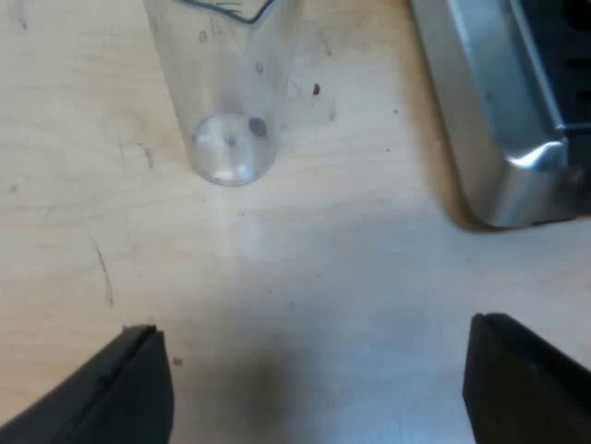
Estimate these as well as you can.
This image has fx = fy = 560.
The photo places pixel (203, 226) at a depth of 247 mm.
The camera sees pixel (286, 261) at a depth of 245 mm.
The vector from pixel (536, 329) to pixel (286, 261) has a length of 112 mm.
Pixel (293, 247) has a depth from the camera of 248 mm.
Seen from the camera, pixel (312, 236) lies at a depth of 251 mm.
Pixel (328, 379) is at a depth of 229 mm.
